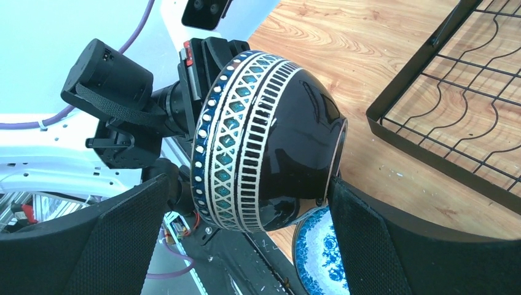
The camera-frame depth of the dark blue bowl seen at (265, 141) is 11.7 cm.
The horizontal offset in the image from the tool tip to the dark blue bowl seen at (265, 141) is 0.9 cm to the right.
